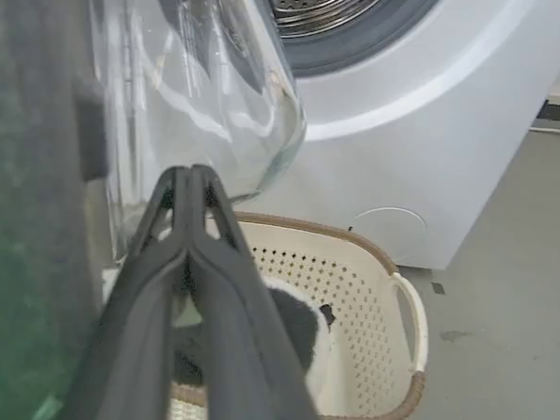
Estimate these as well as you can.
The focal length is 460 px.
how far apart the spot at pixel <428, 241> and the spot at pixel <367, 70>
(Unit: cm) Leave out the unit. 28.6
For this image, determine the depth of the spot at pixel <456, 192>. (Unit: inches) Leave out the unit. 25.2
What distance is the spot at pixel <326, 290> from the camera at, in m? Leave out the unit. 0.627
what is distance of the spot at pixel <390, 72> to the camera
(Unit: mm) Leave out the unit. 540
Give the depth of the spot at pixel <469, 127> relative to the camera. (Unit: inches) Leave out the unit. 22.6
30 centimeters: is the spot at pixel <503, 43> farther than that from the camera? yep
